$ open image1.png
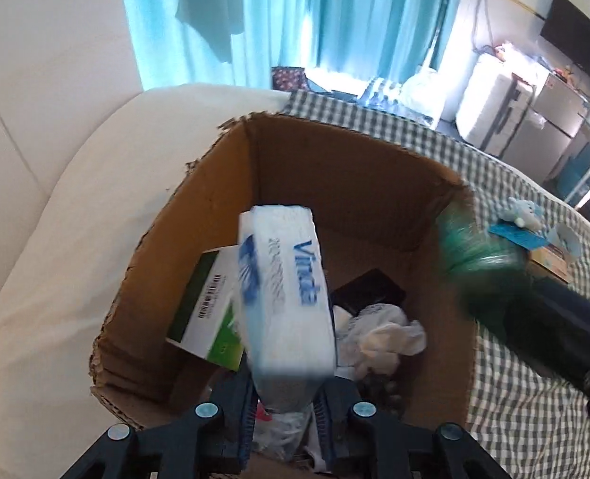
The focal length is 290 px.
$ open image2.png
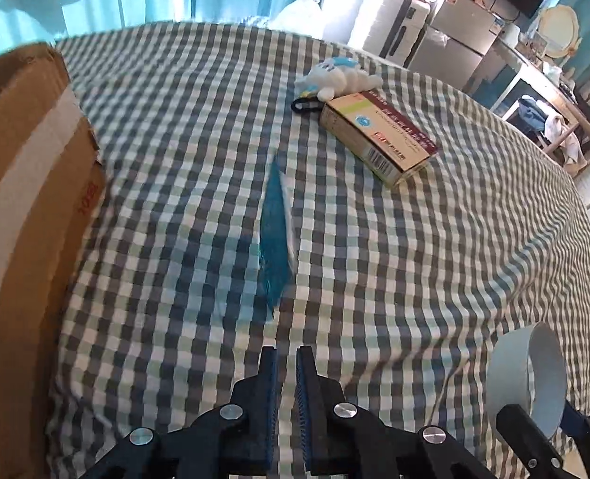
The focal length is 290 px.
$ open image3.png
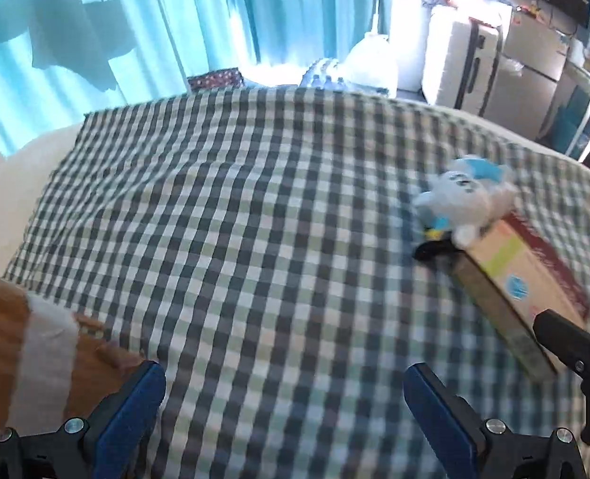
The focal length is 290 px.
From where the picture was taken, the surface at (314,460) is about 13 cm away.
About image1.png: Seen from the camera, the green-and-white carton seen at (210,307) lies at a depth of 21 cm.
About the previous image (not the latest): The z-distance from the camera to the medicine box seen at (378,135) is 23 cm.
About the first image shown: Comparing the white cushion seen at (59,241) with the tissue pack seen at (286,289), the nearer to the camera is the tissue pack.
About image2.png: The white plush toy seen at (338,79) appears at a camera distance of 23 cm.
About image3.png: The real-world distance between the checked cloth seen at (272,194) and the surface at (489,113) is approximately 162 cm.
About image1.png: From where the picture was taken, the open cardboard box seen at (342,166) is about 28 cm away.
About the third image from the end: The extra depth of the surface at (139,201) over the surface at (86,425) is 17 cm.
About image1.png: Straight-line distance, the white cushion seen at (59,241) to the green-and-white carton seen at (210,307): 33 cm.
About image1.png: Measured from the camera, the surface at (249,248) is 7 cm away.
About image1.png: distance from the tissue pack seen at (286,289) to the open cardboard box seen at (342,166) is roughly 23 cm
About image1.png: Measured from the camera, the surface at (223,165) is 25 cm away.
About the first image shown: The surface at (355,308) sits 28 cm from the camera.
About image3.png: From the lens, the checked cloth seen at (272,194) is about 22 cm away.
